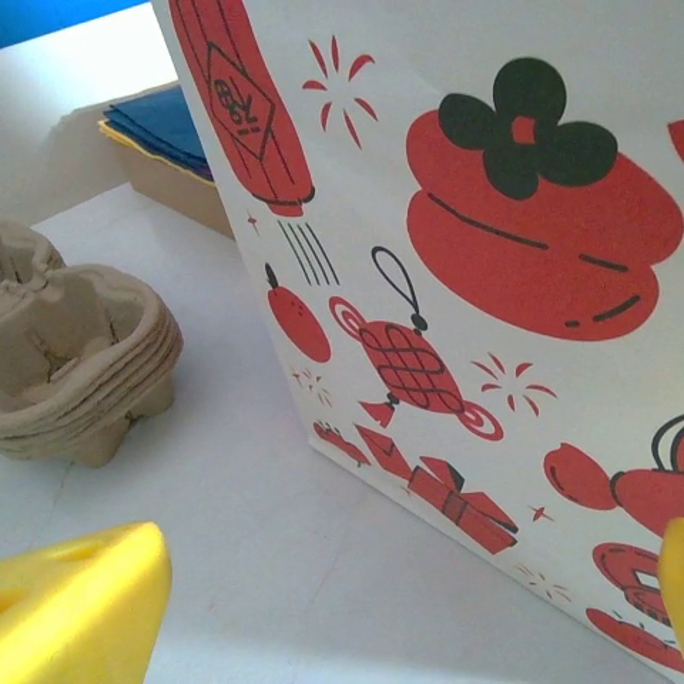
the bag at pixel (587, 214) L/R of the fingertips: right
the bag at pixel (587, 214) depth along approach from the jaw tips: 3.9 centimetres
